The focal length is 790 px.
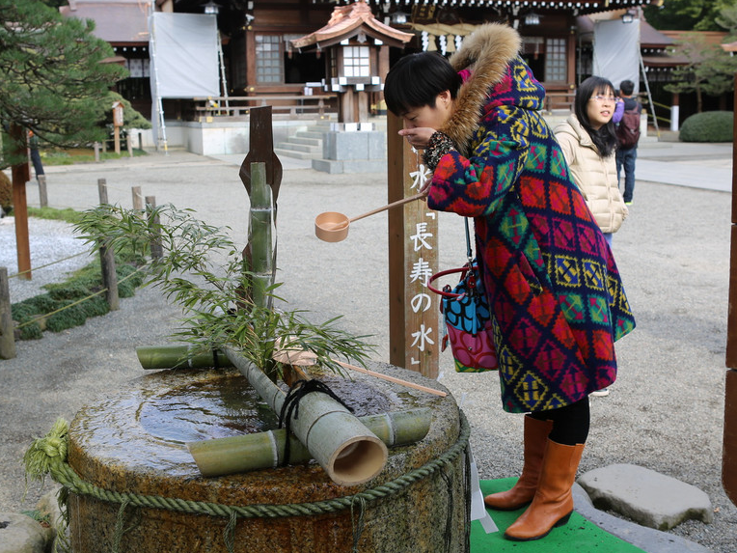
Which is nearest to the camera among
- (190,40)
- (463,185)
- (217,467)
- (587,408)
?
(217,467)

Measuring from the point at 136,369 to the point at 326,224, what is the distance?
2955 mm

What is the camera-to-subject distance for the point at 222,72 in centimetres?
2059

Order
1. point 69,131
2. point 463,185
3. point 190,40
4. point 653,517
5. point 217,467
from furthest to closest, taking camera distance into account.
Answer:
point 190,40 → point 69,131 → point 653,517 → point 463,185 → point 217,467

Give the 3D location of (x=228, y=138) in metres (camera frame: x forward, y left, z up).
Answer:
(19.39, 3.45, 3.40)

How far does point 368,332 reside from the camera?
5.45 m

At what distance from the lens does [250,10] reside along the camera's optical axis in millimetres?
19405

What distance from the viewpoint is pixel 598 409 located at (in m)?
4.12

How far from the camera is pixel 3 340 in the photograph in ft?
16.9

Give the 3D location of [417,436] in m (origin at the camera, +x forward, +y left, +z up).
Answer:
(1.88, -0.11, -0.38)

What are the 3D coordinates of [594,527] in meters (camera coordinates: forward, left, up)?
(2.76, -0.78, -0.86)

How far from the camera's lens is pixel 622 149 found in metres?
8.86

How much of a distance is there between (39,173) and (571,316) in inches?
465

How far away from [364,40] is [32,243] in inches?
366

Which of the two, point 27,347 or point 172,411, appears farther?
point 27,347

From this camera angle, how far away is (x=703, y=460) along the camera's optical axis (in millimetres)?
3484

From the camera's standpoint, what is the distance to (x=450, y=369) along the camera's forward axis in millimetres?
4837

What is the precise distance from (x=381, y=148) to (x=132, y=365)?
10.7m

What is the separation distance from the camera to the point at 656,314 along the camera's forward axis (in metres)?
5.76

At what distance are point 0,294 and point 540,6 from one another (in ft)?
60.8

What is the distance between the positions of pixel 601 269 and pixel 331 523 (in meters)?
1.08

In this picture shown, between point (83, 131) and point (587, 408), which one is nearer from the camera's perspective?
point (587, 408)
